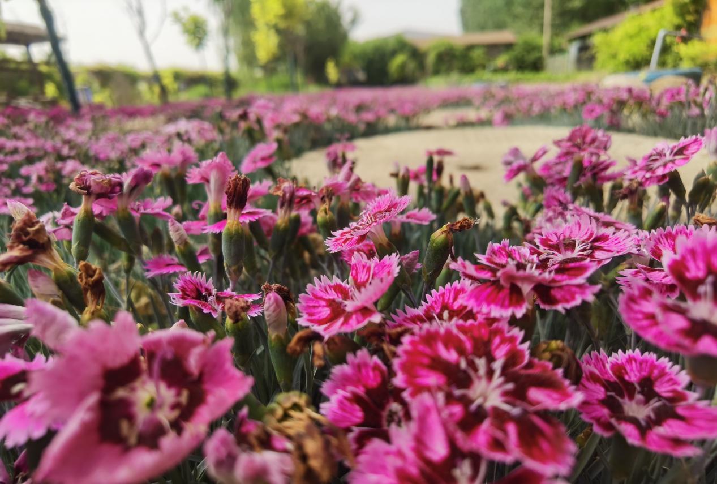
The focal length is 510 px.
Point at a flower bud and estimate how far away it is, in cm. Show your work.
Pixel: (278, 337)
Endpoints: (268, 284), (287, 390)
Span in the image = √((287 - 268)² + (390 - 284)²) = 108 px
Actual span ≈ 2.8 cm
Depth = focal length × actual span / span in the image = 510 × 2.8 / 108 = 13.2 cm
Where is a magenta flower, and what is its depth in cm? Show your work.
Pixel: (491, 392)
Endpoints: (408, 335), (572, 453)
Span in the image = √((572 - 408)² + (453 - 335)²) = 202 px
Actual span ≈ 4.4 cm
Depth = focal length × actual span / span in the image = 510 × 4.4 / 202 = 11.1 cm
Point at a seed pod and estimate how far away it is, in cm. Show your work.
Pixel: (442, 249)
Endpoints: (423, 280), (464, 217)
Span in the image = √((464 - 423)² + (280 - 217)²) = 75 px
Actual span ≈ 2.2 cm
Depth = focal length × actual span / span in the image = 510 × 2.2 / 75 = 15.0 cm
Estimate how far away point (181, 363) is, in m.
0.109
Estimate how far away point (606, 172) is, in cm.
21.8
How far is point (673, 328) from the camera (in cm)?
10.6
